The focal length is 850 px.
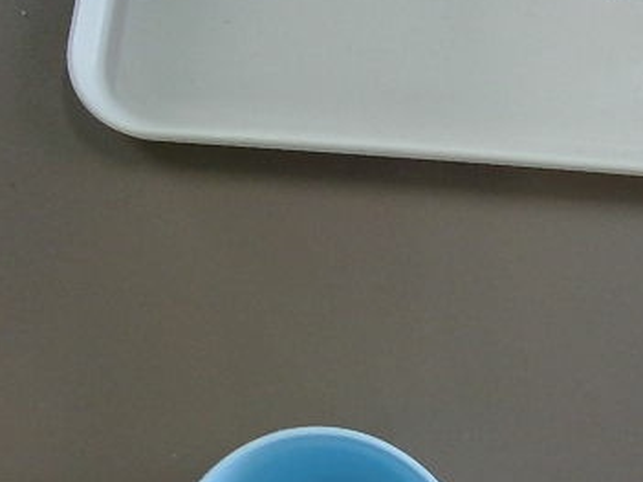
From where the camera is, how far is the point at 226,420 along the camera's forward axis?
289mm

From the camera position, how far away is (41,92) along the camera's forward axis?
0.320 metres

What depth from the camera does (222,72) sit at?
0.315 meters

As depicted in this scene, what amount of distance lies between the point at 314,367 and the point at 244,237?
0.052 m

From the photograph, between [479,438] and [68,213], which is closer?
[479,438]

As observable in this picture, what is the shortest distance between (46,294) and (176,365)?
5.4cm

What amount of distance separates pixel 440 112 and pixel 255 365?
0.366 ft

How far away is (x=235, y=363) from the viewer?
0.960 feet

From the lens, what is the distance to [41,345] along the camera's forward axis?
29.9 centimetres

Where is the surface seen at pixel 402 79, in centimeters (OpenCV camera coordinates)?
(2.9, -5.9, 30.9)

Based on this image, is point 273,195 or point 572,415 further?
point 273,195

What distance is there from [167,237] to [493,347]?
0.121m

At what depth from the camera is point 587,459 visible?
27.7cm

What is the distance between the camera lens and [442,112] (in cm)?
30.5

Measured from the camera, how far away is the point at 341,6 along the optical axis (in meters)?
0.317

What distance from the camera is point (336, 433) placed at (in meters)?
0.204

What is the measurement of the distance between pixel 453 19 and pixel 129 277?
0.151 meters

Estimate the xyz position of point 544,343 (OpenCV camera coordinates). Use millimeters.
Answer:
(76, 35, 285)

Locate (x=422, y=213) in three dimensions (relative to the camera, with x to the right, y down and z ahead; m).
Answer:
(0.036, -0.010, 0.298)
